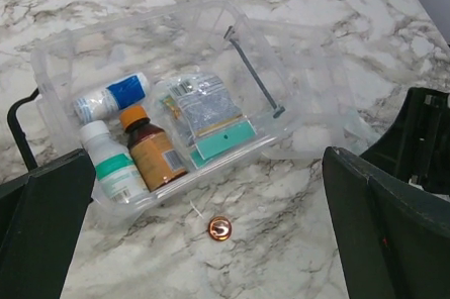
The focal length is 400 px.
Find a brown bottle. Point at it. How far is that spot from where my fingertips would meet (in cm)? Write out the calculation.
Where the fingertips would meet: pixel (206, 156), depth ≈ 14.9 cm
Brown bottle: pixel (158, 162), depth ≈ 39.6 cm
Forward = object depth − fingertip depth = 39.6 − 14.9 = 24.7 cm
Right of the fingertips ≈ -6.1 cm
Down from the fingertips ≈ 3.6 cm
Distance = √(forward² + right² + down²) = √(24.7² + (-6.1)² + 3.6²) = 25.7 cm
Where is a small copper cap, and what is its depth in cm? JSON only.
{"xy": [218, 225], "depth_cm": 43.0}
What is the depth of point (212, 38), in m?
0.548
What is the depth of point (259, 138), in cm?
45.3
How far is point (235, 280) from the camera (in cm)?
41.5
